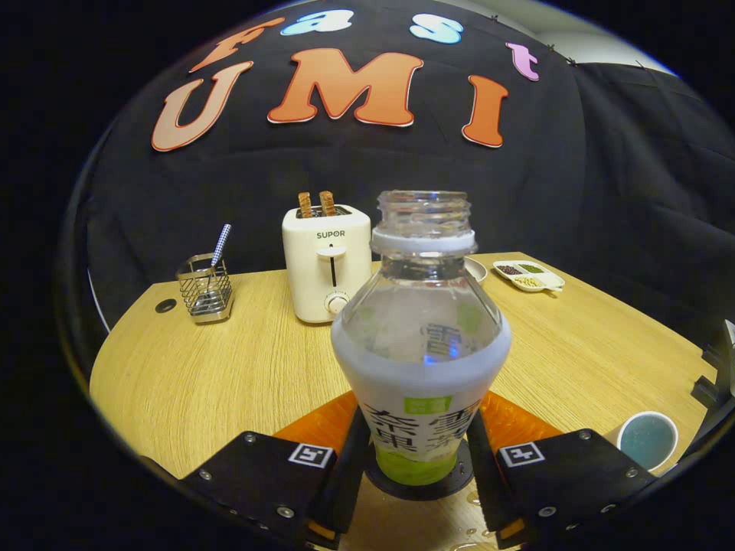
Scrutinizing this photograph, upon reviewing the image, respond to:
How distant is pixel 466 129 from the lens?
1.806 ft

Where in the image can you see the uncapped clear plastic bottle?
(420,337)

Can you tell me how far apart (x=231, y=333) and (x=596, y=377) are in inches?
20.13

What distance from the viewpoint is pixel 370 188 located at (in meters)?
0.568

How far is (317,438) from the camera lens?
8.3 centimetres

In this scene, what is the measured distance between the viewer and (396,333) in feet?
0.220

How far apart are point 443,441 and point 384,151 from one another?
0.619m

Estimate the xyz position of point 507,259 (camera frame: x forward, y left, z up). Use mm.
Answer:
(669, -417, 61)

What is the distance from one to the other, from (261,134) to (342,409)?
0.600m

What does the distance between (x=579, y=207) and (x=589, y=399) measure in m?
1.047

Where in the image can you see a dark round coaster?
[458, 478]

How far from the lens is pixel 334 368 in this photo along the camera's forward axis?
0.265 metres

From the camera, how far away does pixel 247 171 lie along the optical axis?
1.556 ft

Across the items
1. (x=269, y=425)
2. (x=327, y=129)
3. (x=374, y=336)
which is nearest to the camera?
(x=374, y=336)

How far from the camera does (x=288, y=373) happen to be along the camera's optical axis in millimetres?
253

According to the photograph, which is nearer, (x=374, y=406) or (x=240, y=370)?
(x=374, y=406)

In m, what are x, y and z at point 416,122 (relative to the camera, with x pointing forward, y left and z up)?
(0.516, -0.097, 0.448)

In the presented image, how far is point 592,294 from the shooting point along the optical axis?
16.71 inches

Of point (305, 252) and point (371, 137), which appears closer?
point (305, 252)
